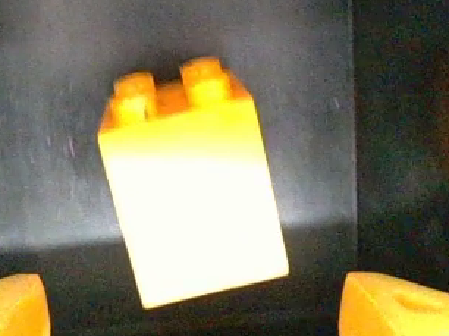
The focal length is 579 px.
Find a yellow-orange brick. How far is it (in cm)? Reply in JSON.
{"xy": [191, 187], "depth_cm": 11.3}
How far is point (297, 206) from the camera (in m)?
0.152
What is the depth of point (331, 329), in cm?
15.1
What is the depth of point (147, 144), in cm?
11.2
